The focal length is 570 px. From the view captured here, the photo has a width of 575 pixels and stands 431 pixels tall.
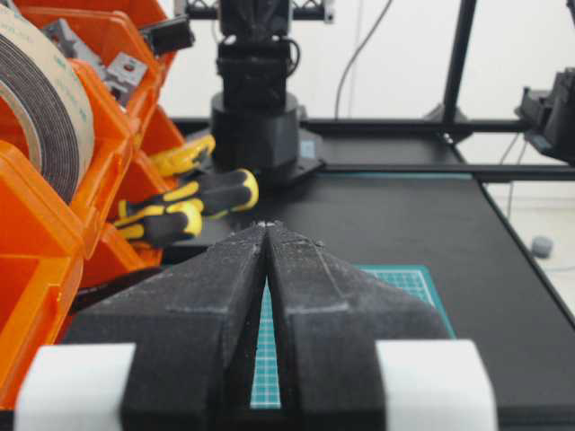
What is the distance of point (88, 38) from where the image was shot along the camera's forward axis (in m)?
0.383

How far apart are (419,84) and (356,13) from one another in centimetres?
33.4

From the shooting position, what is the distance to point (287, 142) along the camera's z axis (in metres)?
0.786

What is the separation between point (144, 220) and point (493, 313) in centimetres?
37.7

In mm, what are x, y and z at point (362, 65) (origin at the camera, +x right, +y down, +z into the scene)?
(290, -496, 1929)

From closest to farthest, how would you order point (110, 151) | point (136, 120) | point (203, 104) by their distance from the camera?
point (110, 151), point (136, 120), point (203, 104)

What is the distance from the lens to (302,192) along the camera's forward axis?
2.542ft

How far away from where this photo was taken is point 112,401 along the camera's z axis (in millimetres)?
76

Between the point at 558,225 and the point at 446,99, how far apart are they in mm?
1391

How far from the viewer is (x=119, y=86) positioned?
36.6cm

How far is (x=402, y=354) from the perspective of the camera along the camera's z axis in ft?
0.290

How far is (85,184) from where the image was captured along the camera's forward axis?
0.839 ft

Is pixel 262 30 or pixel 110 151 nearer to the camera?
pixel 110 151

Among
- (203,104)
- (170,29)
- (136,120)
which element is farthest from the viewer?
(203,104)

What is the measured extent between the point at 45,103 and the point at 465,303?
479mm

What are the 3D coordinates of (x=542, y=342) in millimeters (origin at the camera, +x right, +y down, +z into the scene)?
(251, 124, 539)

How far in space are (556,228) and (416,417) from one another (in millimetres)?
2221

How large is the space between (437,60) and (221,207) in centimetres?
170.7

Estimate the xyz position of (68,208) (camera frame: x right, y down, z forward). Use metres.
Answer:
(-0.080, -0.001, 0.221)

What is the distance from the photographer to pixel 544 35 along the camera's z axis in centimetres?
186.0

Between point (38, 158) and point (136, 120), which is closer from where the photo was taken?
point (38, 158)

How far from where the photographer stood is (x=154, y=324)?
0.090 m

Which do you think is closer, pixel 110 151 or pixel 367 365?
pixel 367 365
